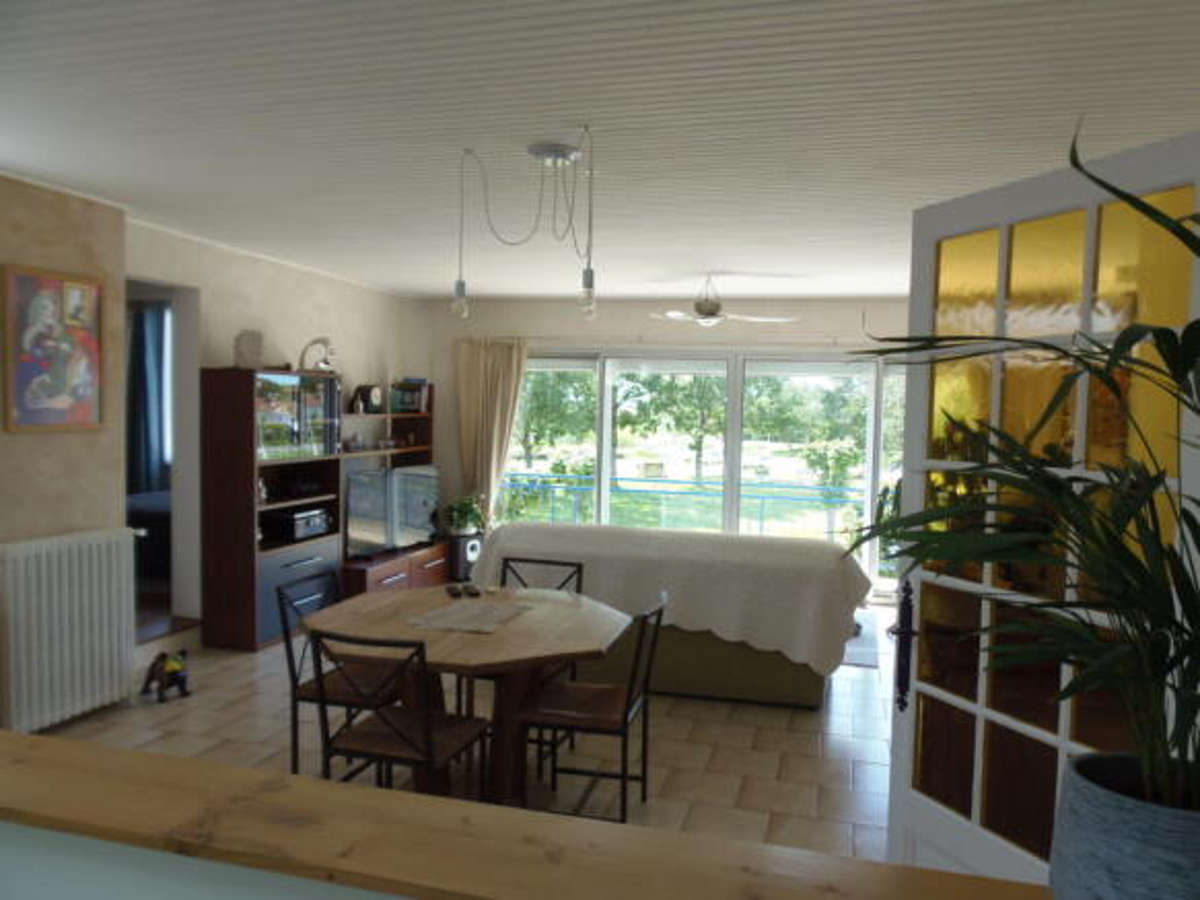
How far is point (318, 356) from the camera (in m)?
5.748
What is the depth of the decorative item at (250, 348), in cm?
528.4
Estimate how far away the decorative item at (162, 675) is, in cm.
434.3
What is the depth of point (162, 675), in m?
4.273
